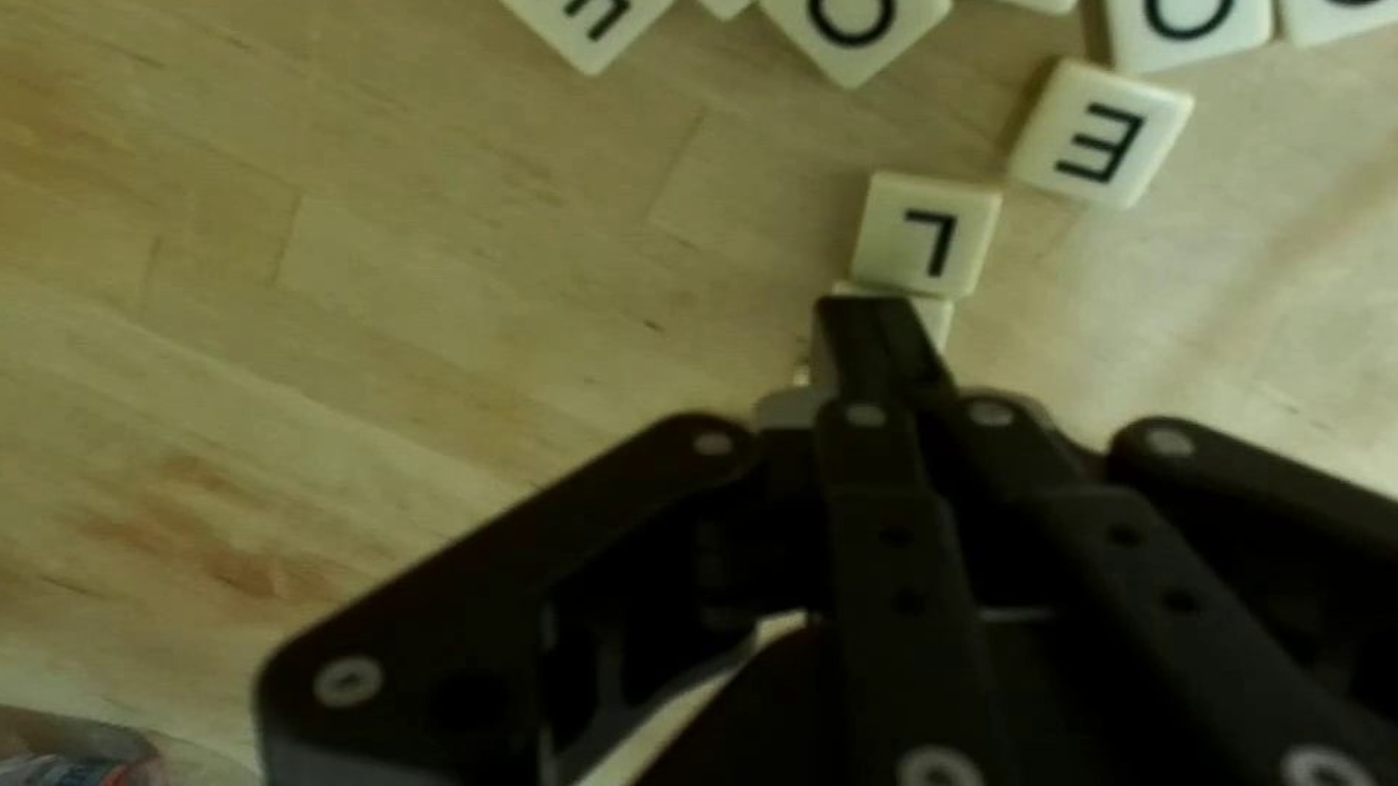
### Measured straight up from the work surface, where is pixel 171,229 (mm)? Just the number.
0

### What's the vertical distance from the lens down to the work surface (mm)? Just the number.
141

